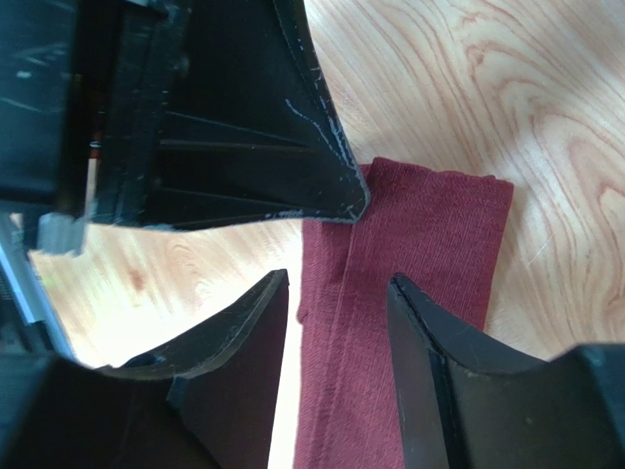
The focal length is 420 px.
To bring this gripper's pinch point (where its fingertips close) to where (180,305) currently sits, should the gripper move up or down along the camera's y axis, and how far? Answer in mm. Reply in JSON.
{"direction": "down", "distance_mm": 31}

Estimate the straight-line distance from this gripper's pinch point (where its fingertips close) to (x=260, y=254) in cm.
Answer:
10.2

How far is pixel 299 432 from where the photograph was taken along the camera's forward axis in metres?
0.227

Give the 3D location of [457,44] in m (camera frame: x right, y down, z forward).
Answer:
(0.062, -0.081, 0.174)

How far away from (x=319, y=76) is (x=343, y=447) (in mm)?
185

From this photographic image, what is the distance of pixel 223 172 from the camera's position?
118 millimetres

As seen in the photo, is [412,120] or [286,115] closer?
[286,115]

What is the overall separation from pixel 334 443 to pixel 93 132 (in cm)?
19.0

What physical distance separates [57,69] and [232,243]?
0.189 m

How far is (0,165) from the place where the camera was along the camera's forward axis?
2.88 inches

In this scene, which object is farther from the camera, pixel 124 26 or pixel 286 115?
pixel 286 115

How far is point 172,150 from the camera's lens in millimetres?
107

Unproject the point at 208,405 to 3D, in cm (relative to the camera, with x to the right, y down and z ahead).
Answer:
(-1.5, 2.6, 6.4)

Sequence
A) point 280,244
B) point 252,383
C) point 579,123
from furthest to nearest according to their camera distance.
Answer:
point 280,244 → point 579,123 → point 252,383

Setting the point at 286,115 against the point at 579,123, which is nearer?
the point at 286,115

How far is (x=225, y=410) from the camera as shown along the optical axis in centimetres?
7.2

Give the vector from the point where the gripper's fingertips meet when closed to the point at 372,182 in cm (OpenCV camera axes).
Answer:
(2.0, -4.0, 4.1)

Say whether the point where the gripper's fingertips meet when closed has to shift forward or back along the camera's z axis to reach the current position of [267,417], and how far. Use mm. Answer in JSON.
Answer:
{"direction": "back", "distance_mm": 39}

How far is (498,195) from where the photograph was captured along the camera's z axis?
0.167 m

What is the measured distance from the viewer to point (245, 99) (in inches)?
4.25

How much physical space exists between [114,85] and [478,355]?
8.5 cm

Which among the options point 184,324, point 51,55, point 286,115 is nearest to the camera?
point 51,55

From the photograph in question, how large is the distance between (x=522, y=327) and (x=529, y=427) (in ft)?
0.474

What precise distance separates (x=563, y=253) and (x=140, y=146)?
154mm

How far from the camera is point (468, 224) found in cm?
17.4

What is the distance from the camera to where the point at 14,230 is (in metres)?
0.405

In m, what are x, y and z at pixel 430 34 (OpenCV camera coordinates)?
(0.052, -0.088, 0.180)
